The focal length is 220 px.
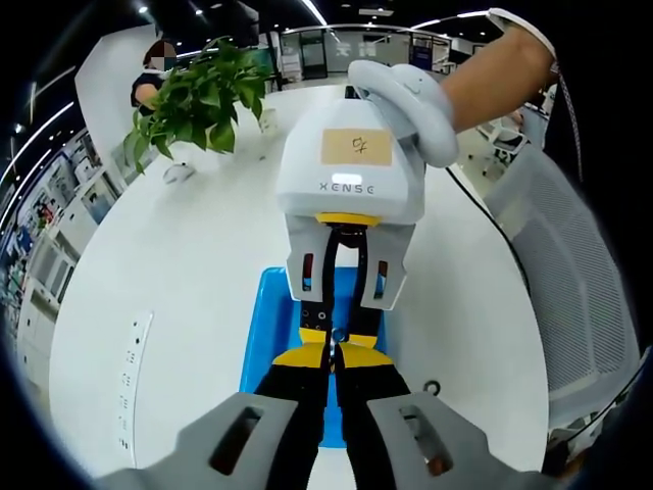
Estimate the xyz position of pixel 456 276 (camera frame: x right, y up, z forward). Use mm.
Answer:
(167, -41, 252)

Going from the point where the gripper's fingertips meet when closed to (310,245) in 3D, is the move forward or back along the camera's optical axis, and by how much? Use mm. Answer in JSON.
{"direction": "forward", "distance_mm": 31}

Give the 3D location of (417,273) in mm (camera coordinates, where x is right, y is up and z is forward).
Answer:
(112, -36, 263)

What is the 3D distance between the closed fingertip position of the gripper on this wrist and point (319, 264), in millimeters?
57

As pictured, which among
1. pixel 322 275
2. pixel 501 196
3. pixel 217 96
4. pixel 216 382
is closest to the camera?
pixel 322 275

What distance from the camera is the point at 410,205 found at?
78 millimetres

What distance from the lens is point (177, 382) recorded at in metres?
0.18

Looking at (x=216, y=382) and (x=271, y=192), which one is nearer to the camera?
(x=216, y=382)

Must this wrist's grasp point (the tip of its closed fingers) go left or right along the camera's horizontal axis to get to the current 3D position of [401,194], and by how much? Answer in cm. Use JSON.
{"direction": "right", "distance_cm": 2.2}

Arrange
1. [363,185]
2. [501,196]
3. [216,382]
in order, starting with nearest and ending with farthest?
[363,185]
[216,382]
[501,196]

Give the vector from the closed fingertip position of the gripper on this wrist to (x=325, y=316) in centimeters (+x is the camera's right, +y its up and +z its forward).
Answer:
(-0.7, 0.7, 3.5)

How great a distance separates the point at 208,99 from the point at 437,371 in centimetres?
53.0

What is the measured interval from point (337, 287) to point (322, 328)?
8.4 centimetres

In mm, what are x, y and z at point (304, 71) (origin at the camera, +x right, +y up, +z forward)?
(-733, 4755, 4476)

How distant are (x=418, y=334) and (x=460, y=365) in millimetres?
65

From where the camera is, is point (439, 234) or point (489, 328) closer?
point (489, 328)

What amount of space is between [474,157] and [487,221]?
2.31 meters

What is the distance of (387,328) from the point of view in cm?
22.1

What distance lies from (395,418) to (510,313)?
27.6 cm

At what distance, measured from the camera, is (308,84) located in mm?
4161

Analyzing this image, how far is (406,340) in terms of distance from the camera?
0.21 meters

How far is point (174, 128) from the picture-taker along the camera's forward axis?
30.5 centimetres

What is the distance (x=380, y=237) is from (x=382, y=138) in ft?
0.25

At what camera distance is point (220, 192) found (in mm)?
421

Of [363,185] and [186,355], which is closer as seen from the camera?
[363,185]

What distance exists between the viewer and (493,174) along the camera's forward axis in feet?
5.58

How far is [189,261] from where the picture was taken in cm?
30.2
